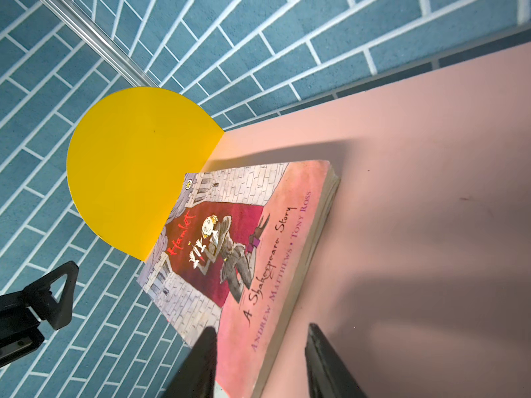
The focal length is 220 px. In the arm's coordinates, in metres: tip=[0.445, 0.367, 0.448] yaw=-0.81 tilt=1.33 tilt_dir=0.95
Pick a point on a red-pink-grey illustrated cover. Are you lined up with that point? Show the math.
Red-pink-grey illustrated cover: at (217, 275)
Where the gripper would land if lowered straight down: (289, 350)
Error right in the image ≈ -0.051 m
Error up in the image ≈ 0.051 m
Image right, in the arm's axes = (cos(yaw), sin(yaw)) = (cos(-0.81), sin(-0.81)) = (0.689, -0.724)
Image up, in the arm's axes = (-sin(yaw), cos(yaw)) = (0.724, 0.689)
Move = error right × image right + error up × image up = -0.051 × (0.689, -0.724) + 0.051 × (0.724, 0.689) = (0.002, 0.072) m
Goal = tip + move = (0.445, 0.367) + (0.002, 0.072) = (0.447, 0.439) m
Length of the move = √(0.002² + 0.072²) = 0.072 m
Lined up (within 0.02 m)? 0.072 ≥ 0.02, so no
